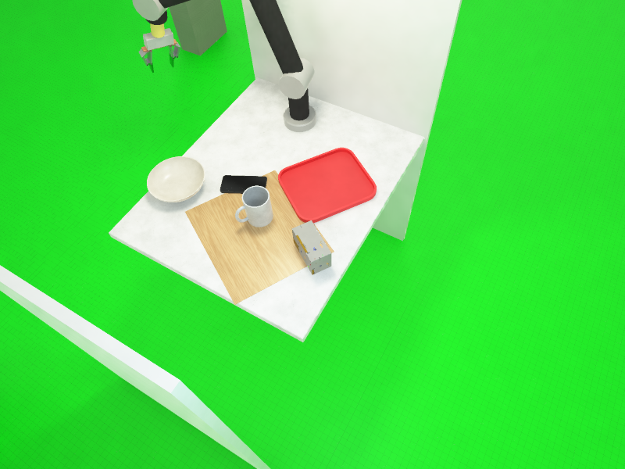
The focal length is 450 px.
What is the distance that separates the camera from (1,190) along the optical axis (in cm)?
240.6

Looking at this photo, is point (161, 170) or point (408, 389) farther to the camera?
point (408, 389)

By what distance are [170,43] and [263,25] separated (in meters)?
0.423

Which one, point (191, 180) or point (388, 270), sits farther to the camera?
point (388, 270)

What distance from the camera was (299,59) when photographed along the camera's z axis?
1432 mm

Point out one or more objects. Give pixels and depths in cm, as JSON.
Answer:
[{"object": "phone", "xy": [241, 183], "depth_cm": 148.6}, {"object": "tray", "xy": [326, 184], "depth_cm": 147.4}, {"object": "bowl", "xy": [176, 179], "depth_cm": 151.3}, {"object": "box", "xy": [312, 247], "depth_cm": 126.3}]

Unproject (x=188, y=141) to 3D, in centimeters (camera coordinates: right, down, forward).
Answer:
(-69.4, -51.9, 254.6)

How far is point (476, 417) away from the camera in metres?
1.699

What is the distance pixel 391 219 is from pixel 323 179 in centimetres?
65.7

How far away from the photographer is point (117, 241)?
2.197 meters

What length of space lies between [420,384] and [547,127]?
1.630 meters

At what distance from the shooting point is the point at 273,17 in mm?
1306

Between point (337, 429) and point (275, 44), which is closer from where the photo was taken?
point (275, 44)

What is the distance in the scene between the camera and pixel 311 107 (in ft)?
5.356

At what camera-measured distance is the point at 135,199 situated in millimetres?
2335

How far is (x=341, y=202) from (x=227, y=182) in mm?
379

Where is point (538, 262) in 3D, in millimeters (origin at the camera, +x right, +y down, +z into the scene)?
(1018, 125, 2045)

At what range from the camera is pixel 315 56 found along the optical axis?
155.7cm
